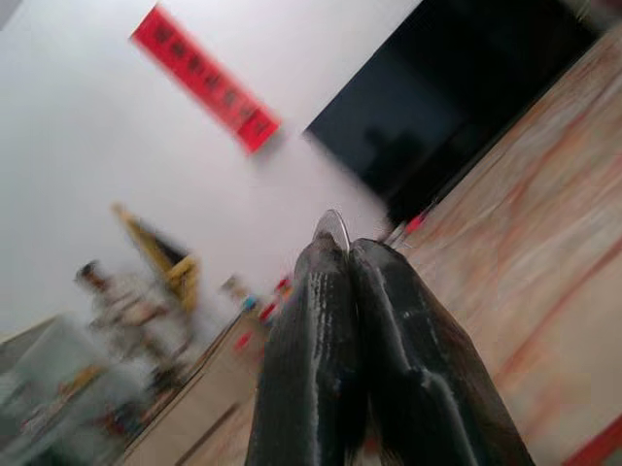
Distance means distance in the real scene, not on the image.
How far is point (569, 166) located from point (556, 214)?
5.03 inches

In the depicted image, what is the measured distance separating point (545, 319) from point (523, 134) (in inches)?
26.73

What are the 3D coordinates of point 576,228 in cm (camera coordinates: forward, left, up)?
(46.5, -32.0, -0.3)

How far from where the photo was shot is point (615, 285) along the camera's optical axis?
1.162ft

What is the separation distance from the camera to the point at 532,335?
399 mm

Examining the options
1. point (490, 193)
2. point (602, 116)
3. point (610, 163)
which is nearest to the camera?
point (610, 163)

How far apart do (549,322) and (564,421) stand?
11.2cm

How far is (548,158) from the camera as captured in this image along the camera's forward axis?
2.307 ft

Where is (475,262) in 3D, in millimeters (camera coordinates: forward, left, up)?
(643, -273, -60)

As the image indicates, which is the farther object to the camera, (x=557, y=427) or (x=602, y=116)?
(x=602, y=116)

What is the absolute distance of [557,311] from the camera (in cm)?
39.3

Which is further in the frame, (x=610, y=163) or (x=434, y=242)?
(x=434, y=242)

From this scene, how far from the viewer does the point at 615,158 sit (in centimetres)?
50.9

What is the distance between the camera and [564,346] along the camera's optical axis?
354mm

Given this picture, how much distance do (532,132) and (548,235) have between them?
484mm

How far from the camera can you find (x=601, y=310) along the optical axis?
1.146ft

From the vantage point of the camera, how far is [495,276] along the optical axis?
0.551 m

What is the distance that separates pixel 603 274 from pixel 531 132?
622mm

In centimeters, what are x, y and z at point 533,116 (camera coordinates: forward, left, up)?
(96.8, -55.6, 27.4)

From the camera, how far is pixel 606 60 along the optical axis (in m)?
0.846

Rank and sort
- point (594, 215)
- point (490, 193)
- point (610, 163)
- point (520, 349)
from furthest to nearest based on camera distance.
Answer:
point (490, 193) > point (610, 163) > point (594, 215) > point (520, 349)

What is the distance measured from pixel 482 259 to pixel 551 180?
0.171m

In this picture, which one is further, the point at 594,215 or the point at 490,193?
the point at 490,193
